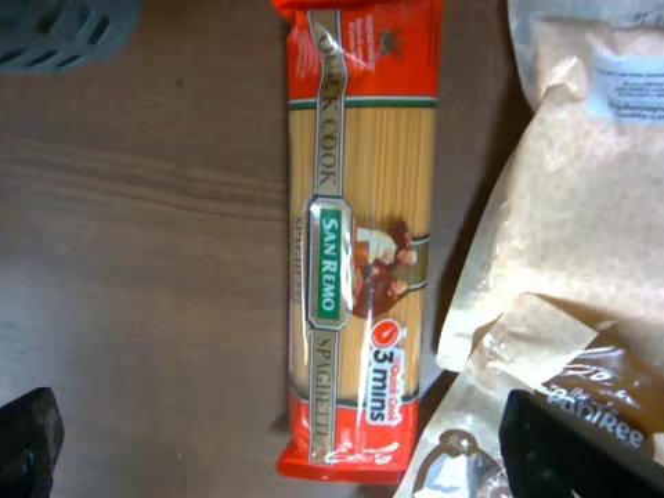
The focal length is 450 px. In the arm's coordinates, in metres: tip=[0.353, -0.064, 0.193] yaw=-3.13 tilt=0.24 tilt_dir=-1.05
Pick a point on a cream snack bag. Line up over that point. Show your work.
Cream snack bag: pixel (605, 240)
Where the gripper would land: (318, 242)
Error right in the image ≈ 0.159 m
Error up in the image ≈ 0.005 m
Image right, in the arm's axes = (cos(yaw), sin(yaw)) = (cos(-3.13), sin(-3.13)) = (-1.000, -0.012)
Image up, in the arm's axes = (-sin(yaw), cos(yaw)) = (0.012, -1.000)
Move = error right × image right + error up × image up = 0.159 × (-1.000, -0.012) + 0.005 × (0.012, -1.000) = (-0.159, -0.007) m
Target = tip + move = (0.353, -0.064) + (-0.159, -0.007) = (0.194, -0.071) m
Distance to move = √((-0.159)² + (-0.007)²) = 0.159 m
Lined up to begin with (within 0.02 m)? 0.159 ≥ 0.02, so no
